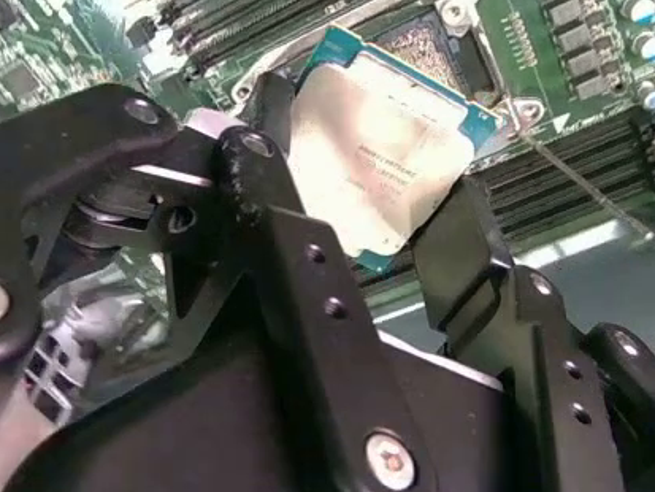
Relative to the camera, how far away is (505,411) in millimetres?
93

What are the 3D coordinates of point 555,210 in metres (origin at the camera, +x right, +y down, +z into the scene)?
(0.095, -0.015, 0.262)

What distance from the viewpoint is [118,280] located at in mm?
315

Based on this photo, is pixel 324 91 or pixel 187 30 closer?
pixel 324 91

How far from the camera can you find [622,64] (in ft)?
0.741

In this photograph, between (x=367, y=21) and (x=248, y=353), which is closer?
(x=248, y=353)

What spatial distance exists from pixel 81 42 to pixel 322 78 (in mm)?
134

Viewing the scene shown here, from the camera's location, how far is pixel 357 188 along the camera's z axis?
0.492 ft

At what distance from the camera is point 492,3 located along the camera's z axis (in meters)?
0.214

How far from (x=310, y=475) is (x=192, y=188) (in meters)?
0.056

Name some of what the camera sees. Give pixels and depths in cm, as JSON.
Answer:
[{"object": "cpu", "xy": [378, 161], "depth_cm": 14.5}, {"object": "socket", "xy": [429, 53], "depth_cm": 22.1}]

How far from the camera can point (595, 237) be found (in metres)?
0.268

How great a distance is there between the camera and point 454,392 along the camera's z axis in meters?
0.090

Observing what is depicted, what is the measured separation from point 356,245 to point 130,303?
0.198 metres

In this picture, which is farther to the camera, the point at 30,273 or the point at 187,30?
the point at 187,30

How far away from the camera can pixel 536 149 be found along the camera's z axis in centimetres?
24.6

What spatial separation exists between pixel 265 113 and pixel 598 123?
162 millimetres

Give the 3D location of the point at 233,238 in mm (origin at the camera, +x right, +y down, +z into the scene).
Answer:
(-14, -1, 95)
